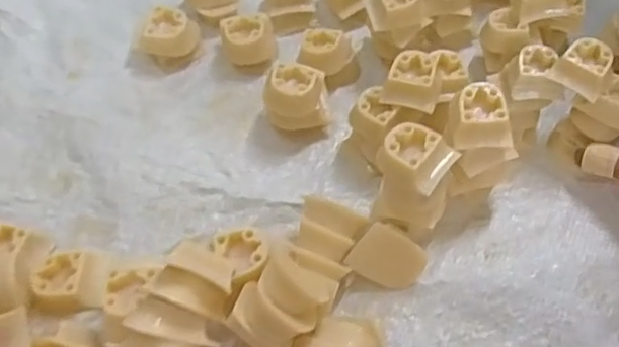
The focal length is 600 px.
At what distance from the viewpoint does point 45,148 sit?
1.543ft

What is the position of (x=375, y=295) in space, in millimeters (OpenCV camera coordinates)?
(45, 81, 393)

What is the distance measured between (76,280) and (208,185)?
9.9 centimetres

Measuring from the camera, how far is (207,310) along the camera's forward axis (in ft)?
1.10

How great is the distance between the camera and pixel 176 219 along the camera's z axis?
0.43 meters

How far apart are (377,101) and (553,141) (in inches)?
5.58

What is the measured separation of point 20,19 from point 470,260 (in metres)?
0.41

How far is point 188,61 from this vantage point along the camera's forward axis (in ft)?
1.67

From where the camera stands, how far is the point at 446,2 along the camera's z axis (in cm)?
47.3

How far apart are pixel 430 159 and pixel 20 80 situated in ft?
1.08

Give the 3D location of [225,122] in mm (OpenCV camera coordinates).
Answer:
(-59, -38, 472)

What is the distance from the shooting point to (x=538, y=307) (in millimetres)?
371

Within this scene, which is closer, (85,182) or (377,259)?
(377,259)

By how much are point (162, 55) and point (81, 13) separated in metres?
0.09

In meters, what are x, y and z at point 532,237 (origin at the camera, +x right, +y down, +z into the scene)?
(0.155, 0.044, 0.396)

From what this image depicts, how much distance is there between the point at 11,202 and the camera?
1.475ft

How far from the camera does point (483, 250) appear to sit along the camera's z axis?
396 mm

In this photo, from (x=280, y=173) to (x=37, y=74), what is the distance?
20.8 centimetres

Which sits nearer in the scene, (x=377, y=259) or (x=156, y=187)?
(x=377, y=259)

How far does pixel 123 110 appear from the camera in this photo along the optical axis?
486mm
